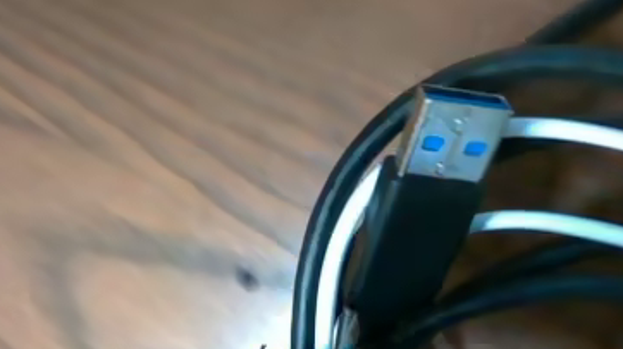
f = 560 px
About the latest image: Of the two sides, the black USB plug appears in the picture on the right.
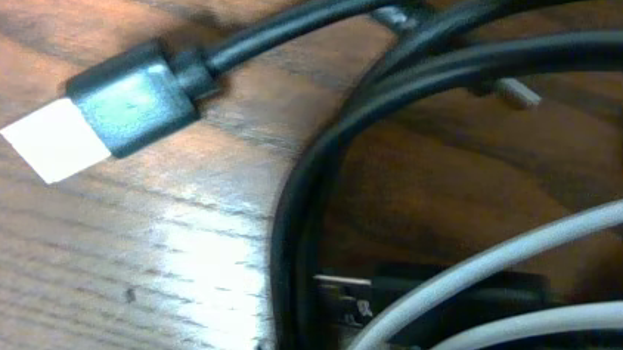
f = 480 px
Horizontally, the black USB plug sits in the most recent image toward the left.
